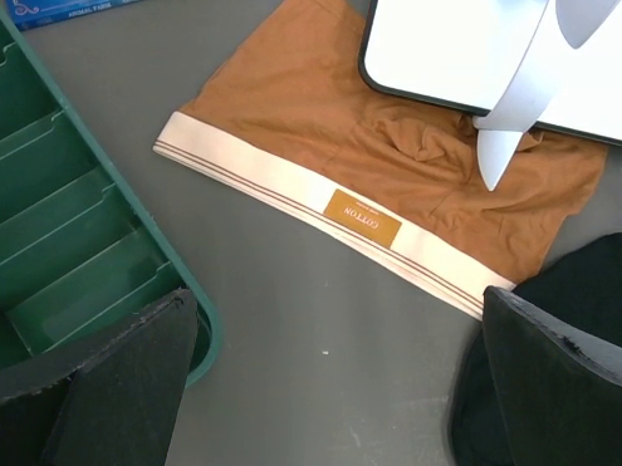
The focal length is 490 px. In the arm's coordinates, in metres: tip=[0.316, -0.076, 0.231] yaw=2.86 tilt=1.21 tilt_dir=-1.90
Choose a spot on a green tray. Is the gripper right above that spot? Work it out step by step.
Green tray: pixel (44, 248)
Spot straight below the gripper: (305, 361)
Gap right in the image ≈ -0.168 m
Gap up in the image ≈ 0.061 m
Image right, in the arm's axes = (cos(yaw), sin(yaw)) = (cos(2.86), sin(2.86)) = (-0.961, 0.278)
Image up, in the arm's axes = (-sin(yaw), cos(yaw)) = (-0.278, -0.961)
Move = gap right · image right + gap up · image up = -0.168 · (-0.961, 0.278) + 0.061 · (-0.278, -0.961) = (0.144, -0.105) m
New position = tip + move = (0.316, -0.076) + (0.144, -0.105) = (0.460, -0.181) m
Length of the move = √(0.144² + (-0.105)²) = 0.178 m
Lined up (within 0.02 m)? 0.178 ≥ 0.02, so no
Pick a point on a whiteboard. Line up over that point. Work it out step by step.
Whiteboard: pixel (458, 4)
Spot straight below the gripper: (305, 361)
Gap right in the image ≈ 0.110 m
Gap up in the image ≈ 0.269 m
Image right, in the arm's axes = (cos(yaw), sin(yaw)) = (cos(2.86), sin(2.86)) = (-0.961, 0.278)
Image up, in the arm's axes = (-sin(yaw), cos(yaw)) = (-0.278, -0.961)
Move = gap right · image right + gap up · image up = 0.110 · (-0.961, 0.278) + 0.269 · (-0.278, -0.961) = (-0.180, -0.228) m
New position = tip + move = (0.316, -0.076) + (-0.180, -0.228) = (0.136, -0.304) m
Length of the move = √((-0.180)² + (-0.228)²) = 0.290 m
Already lined up (within 0.02 m)? 0.290 ≥ 0.02, so no
